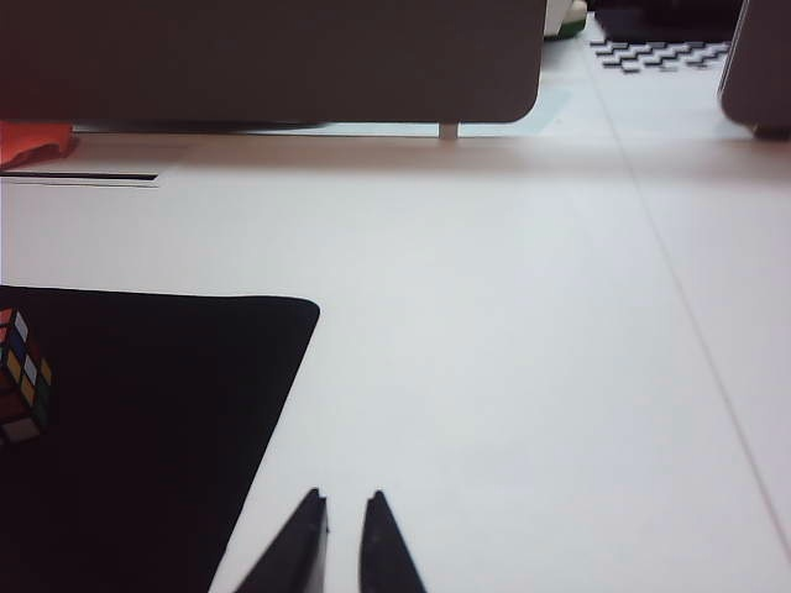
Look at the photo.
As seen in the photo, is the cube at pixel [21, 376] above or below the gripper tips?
Above
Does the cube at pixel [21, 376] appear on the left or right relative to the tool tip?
Left
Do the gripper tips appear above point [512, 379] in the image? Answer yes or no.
No
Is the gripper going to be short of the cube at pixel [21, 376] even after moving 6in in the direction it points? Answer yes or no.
Yes
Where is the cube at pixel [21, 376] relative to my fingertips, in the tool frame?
8.3in to the left, then 4.9in down, then 7.2in forward
